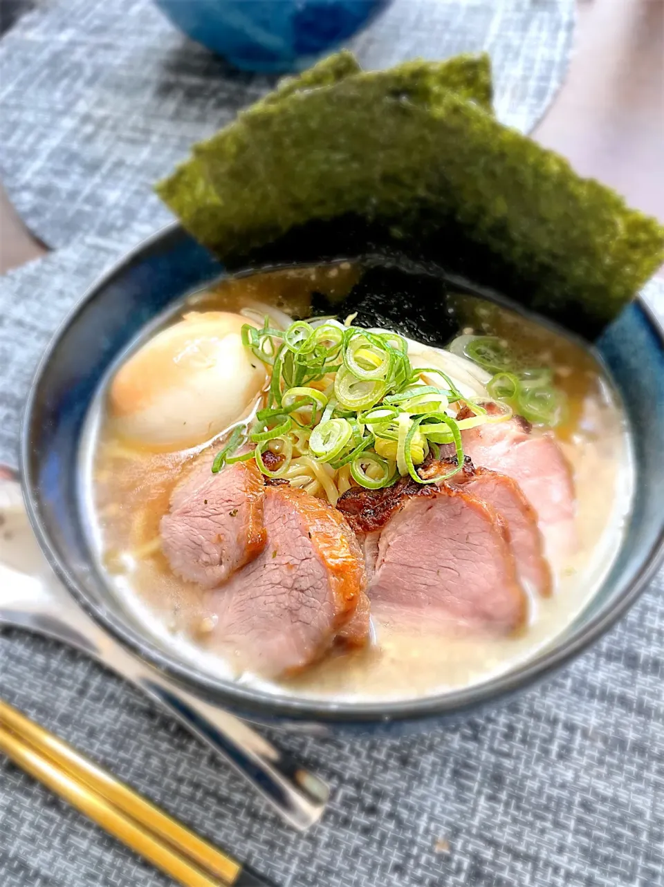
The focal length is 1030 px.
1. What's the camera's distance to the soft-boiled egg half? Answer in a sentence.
The camera sees the soft-boiled egg half at a depth of 30 cm.
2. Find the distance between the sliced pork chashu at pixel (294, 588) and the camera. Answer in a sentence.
From the lens, the sliced pork chashu at pixel (294, 588) is about 26 cm away.
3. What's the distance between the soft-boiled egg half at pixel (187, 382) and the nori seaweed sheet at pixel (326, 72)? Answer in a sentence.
The direct distance between the soft-boiled egg half at pixel (187, 382) and the nori seaweed sheet at pixel (326, 72) works out to 10 cm.
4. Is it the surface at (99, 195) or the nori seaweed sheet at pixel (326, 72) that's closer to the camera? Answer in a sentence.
The surface at (99, 195) and the nori seaweed sheet at pixel (326, 72) differ in depth, and the closer of them is the nori seaweed sheet at pixel (326, 72).
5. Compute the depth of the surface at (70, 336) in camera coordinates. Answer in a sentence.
Judging by eye, the surface at (70, 336) is 29 cm from the camera.
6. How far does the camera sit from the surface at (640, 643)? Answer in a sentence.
In camera coordinates, the surface at (640, 643) has a depth of 28 cm.
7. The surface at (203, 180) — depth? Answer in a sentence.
Relative to the camera, the surface at (203, 180) sits at a depth of 31 cm.
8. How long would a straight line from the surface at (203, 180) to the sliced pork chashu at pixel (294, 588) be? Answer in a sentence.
The estimated distance from the sliced pork chashu at pixel (294, 588) to the surface at (203, 180) is 13 cm.
